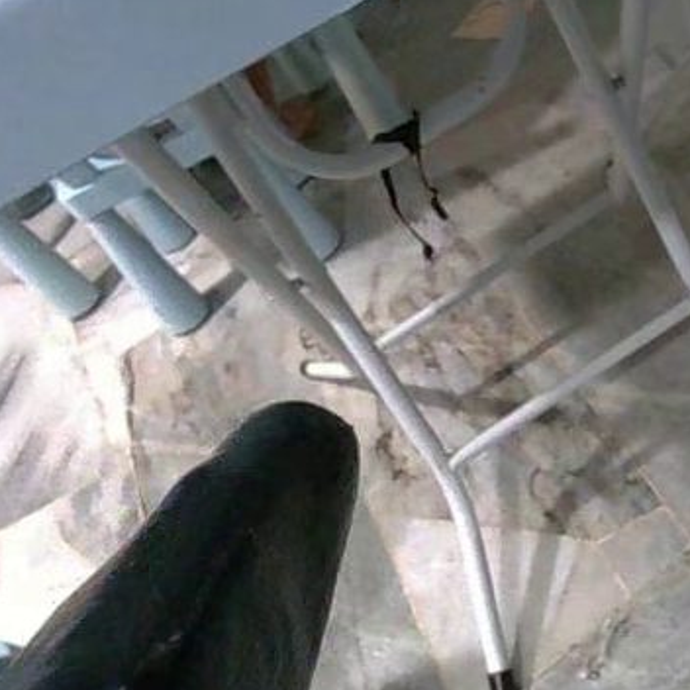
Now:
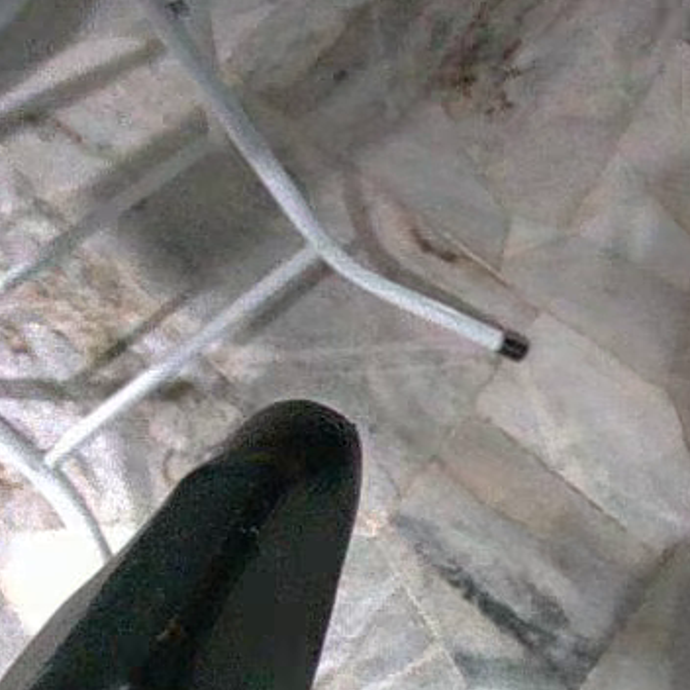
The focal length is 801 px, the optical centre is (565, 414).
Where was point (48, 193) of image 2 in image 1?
[467, 233]
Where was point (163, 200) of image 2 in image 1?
[558, 244]
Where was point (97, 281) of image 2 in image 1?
[496, 311]
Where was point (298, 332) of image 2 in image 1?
[662, 375]
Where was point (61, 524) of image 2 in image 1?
[448, 517]
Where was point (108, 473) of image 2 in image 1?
[484, 479]
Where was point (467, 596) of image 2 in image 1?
out of view
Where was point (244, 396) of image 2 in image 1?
[606, 430]
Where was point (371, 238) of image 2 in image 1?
out of view
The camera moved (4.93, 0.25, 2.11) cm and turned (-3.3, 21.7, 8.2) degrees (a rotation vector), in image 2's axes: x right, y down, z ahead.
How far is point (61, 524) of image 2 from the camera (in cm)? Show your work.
Match in image 1: (448, 517)
Lens distortion: small
Corrected for the turn = (448, 517) rotated by (3.3, -21.7, -8.2) degrees = (121, 522)
Parallax in x = 121 - 61 = 60 px
Pixels from centre = 121 - 565 = -444 px
Depth = (focal length · move right - pixels from centre · move ahead) / parallax = (801 · 4.93 - (-444) · 2.11) / 60 = (3948.93 - (-936.84)) / 60 = 4885.77 / 60 = 81.4 cm
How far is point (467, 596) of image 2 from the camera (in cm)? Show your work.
Match in image 1: out of view, so can't triangulate
Estimated depth ≈ 77.4 cm
